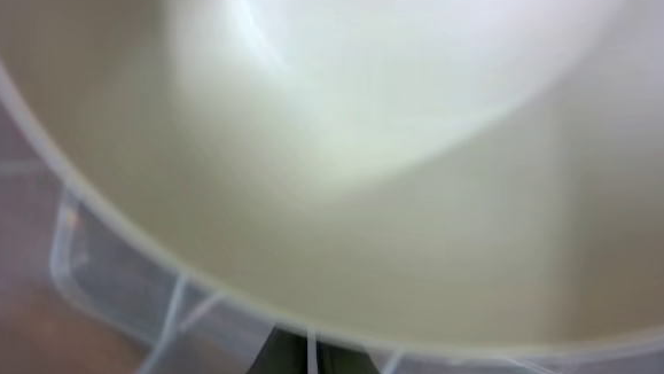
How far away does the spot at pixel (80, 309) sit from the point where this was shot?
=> 19.5 cm
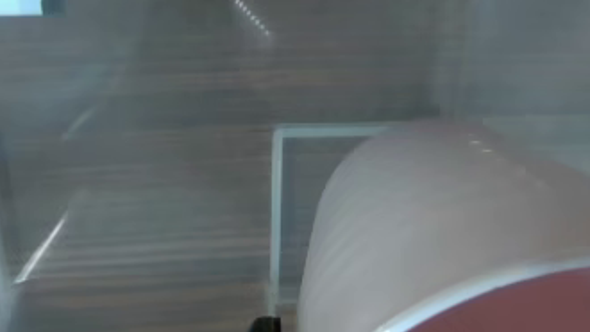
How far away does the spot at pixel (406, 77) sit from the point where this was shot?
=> 21.2 cm
